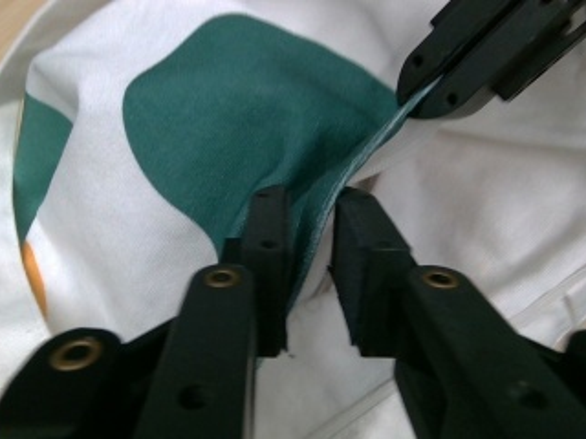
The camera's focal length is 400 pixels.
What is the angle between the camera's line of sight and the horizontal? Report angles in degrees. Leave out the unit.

70

